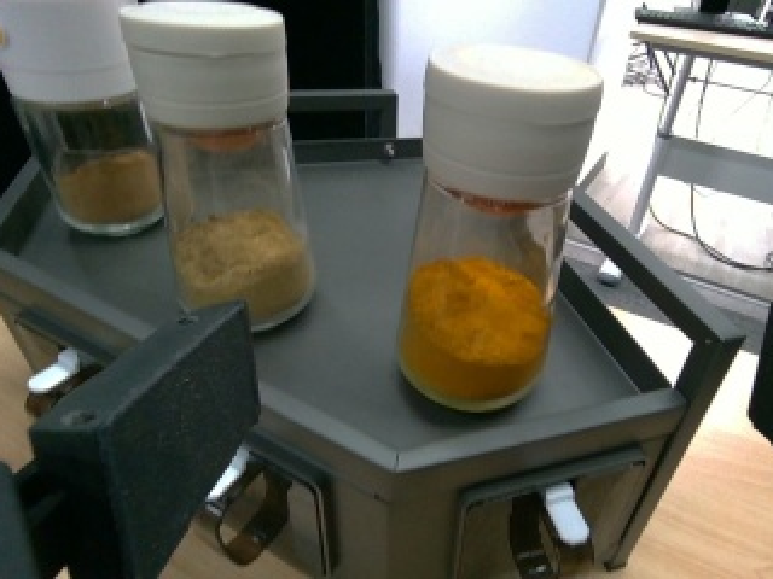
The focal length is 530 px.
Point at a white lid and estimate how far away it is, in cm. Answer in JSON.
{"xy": [510, 95], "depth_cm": 13.7}
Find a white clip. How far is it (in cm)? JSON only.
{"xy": [561, 505], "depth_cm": 18.0}
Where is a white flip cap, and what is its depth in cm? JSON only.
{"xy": [51, 37], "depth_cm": 22.7}
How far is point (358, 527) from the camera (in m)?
0.181
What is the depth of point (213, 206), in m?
0.196
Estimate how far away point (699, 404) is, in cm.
18.6
